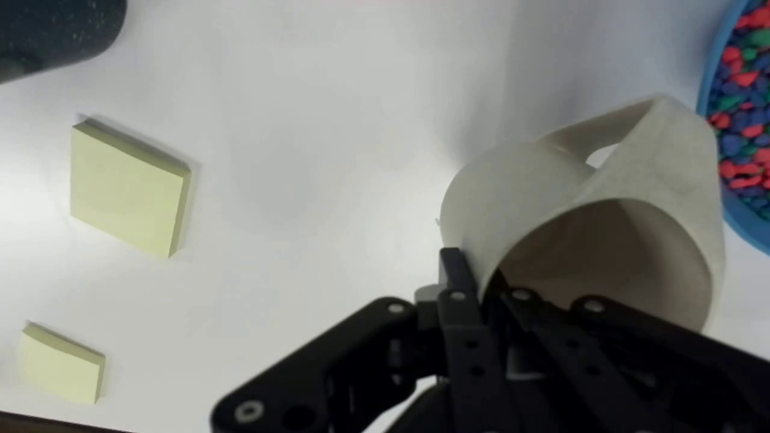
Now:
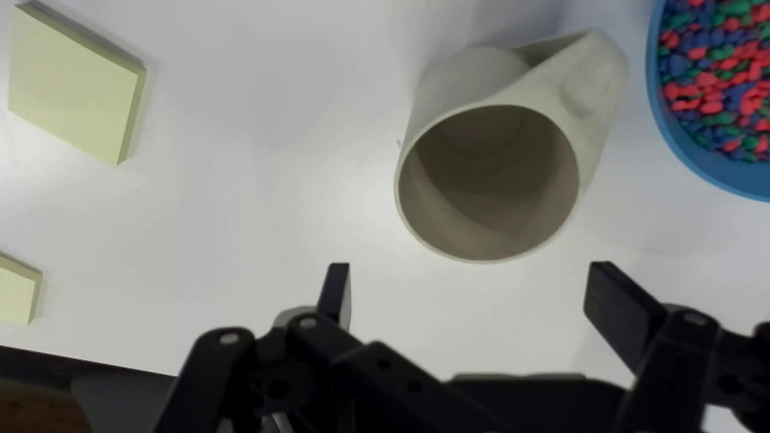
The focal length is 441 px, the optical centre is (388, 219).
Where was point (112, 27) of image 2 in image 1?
[158, 137]
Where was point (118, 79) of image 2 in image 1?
[165, 182]
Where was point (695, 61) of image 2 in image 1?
[751, 139]
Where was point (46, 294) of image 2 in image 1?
[108, 375]
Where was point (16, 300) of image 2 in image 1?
[81, 382]
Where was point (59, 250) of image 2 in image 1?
[119, 334]
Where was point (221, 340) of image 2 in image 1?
on the gripper
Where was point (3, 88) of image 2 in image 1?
[65, 195]
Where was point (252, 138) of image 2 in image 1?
[292, 225]
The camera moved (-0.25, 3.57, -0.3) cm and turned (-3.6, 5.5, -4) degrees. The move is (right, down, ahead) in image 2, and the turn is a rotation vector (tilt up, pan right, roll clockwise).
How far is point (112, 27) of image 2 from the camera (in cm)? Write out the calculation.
Match in image 1: (158, 137)
Lens distortion: small
Without the rotation = (158, 137) rotated by (3.6, -5.5, 4) degrees = (105, 84)
Parallax in y = 84 - 27 = 57 px
Pixels from centre = 84 - 219 = -135 px
Depth = (focal length * move down - pixels from centre * move ahead) / parallax = (441 * 3.57 - (-135) * (-0.3)) / 57 = (1574.37 - 40.5) / 57 = 1533.87 / 57 = 26.9 cm
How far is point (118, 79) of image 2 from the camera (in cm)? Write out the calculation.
Match in image 1: (165, 182)
Lens distortion: small
Without the rotation = (165, 182) rotated by (3.6, -5.5, 4) degrees = (111, 133)
Parallax in y = 133 - 79 = 54 px
Pixels from centre = 133 - 219 = -86 px
Depth = (focal length * move down - pixels from centre * move ahead) / parallax = (441 * 3.57 - (-86) * (-0.3)) / 54 = (1574.37 - 25.8) / 54 = 1548.57 / 54 = 28.7 cm
